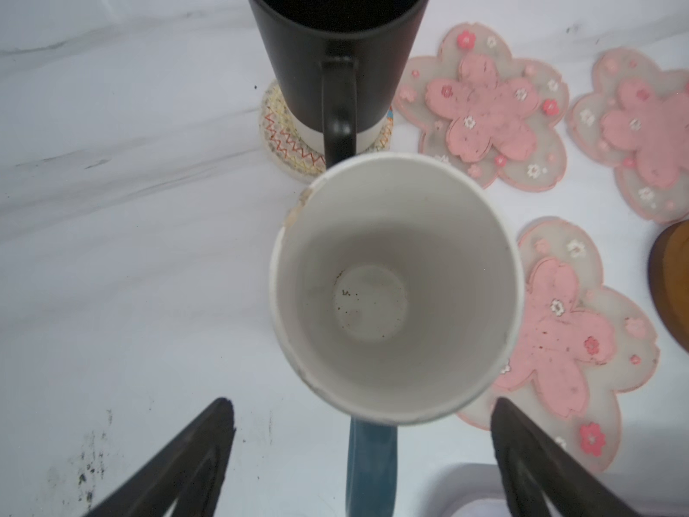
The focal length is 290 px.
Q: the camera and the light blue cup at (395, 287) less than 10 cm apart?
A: No.
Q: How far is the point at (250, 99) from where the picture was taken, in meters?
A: About 0.233 m.
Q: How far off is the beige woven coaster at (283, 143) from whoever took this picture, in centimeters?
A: About 22.0 cm.
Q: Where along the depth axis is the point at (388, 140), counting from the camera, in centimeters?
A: About 22.2 cm.
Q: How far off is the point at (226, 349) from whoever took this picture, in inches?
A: About 7.6 in.
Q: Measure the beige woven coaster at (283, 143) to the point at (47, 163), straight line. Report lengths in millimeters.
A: About 167 mm.
